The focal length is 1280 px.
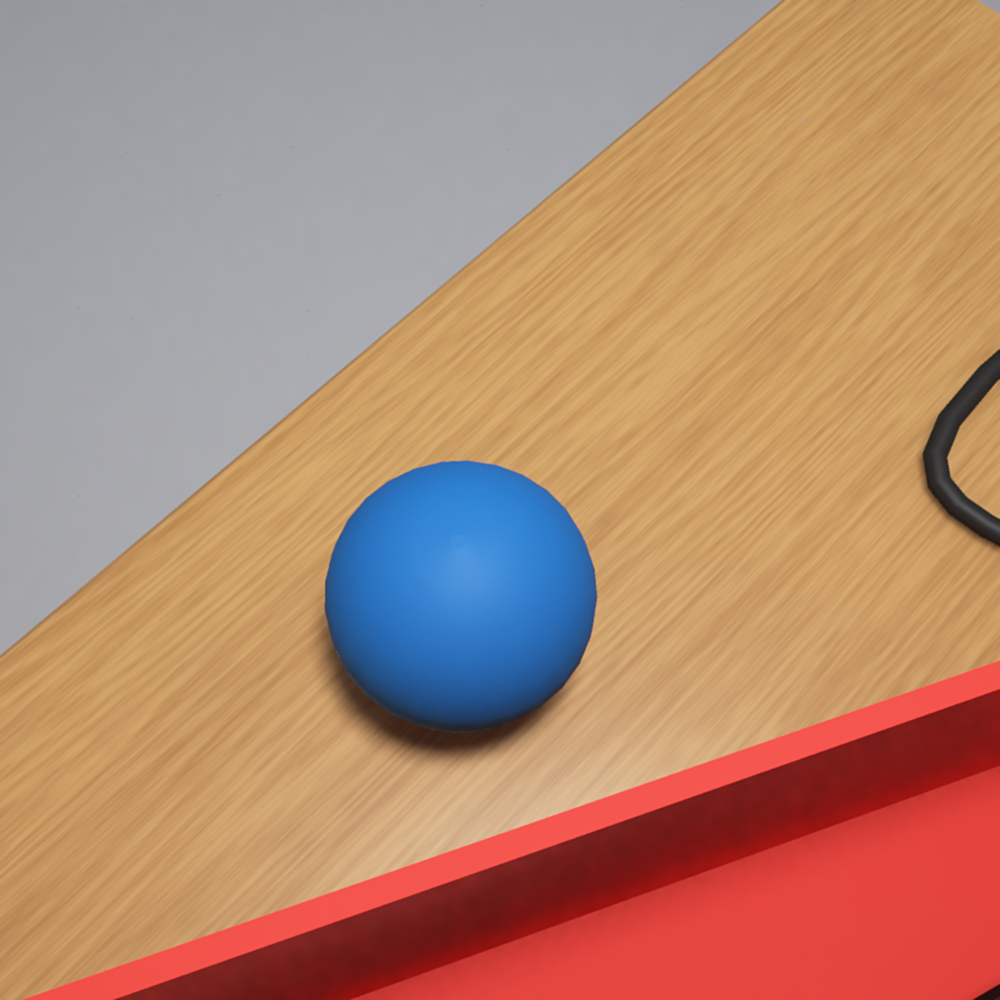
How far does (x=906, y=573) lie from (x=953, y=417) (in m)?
0.05

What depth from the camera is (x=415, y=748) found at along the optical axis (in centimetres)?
33.4

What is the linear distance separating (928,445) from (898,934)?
0.14 metres

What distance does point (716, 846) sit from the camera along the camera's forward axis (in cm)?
28.0

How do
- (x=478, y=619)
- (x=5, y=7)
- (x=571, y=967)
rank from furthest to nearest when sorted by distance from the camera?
1. (x=5, y=7)
2. (x=571, y=967)
3. (x=478, y=619)

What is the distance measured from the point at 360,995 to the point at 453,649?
0.09 metres

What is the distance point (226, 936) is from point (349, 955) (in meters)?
0.04

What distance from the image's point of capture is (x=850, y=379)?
1.254 feet

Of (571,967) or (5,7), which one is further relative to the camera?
(5,7)

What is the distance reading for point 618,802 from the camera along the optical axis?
209 mm

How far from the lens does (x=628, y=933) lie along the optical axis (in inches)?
12.27

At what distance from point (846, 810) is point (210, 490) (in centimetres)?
19.1

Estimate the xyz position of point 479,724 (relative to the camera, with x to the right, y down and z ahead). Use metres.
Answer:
(-0.005, 0.053, 0.301)

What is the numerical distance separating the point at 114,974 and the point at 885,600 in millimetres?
231

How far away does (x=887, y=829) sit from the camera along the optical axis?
323 mm

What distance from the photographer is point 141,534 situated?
3.841 feet

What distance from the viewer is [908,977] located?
0.31 metres

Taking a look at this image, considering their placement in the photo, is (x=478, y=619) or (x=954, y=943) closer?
(x=478, y=619)

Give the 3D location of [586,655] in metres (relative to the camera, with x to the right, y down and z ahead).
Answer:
(0.023, 0.042, 0.345)

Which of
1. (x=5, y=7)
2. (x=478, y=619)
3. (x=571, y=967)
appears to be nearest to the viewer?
(x=478, y=619)

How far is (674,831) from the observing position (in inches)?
9.36

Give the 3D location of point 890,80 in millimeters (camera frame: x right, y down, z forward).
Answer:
(131, -141, 432)
